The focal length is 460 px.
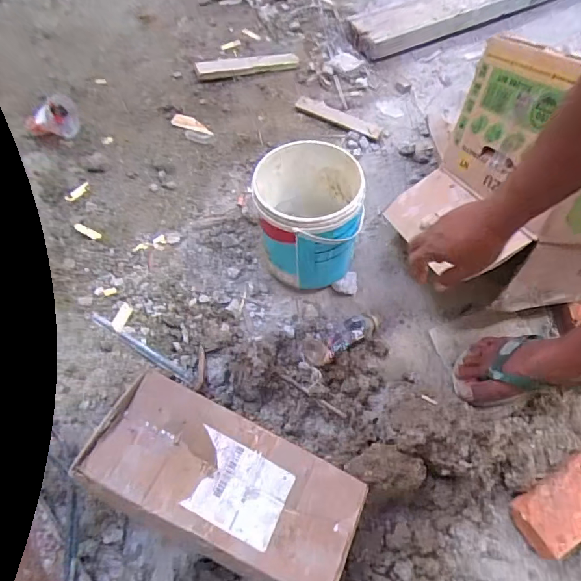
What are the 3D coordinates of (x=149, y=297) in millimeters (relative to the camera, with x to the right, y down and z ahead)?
(-254, 12, 823)

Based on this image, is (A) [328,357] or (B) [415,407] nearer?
(B) [415,407]

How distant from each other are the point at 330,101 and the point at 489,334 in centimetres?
63.8

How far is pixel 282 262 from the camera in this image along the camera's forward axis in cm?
81.1

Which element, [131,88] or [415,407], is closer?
[415,407]

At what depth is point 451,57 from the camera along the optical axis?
1.20 meters

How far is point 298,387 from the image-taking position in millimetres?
759

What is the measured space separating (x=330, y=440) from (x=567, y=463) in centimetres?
35.8

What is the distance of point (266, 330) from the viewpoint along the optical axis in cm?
81.0

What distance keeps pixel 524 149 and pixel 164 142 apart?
2.352 ft

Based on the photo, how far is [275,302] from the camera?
83.9 centimetres

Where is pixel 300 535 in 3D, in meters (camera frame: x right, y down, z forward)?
(0.012, 0.288, 0.536)

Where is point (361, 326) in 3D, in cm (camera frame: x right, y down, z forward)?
(11.9, 6.1, 77.4)

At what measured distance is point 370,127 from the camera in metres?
1.04

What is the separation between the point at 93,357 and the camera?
723 mm

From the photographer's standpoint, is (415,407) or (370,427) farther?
(370,427)

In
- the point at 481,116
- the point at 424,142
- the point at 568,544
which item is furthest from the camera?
the point at 424,142

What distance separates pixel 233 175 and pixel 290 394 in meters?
0.49

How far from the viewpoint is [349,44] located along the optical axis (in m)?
1.16

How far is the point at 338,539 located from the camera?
54.3 cm

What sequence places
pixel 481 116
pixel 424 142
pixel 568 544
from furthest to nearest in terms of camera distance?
pixel 424 142
pixel 481 116
pixel 568 544

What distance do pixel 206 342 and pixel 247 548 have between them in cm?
34.5

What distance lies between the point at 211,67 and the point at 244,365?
0.77 m
